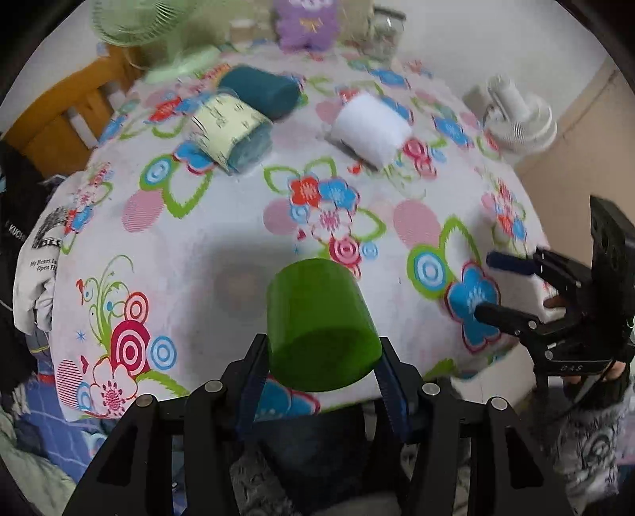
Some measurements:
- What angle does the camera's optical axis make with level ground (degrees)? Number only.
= 67
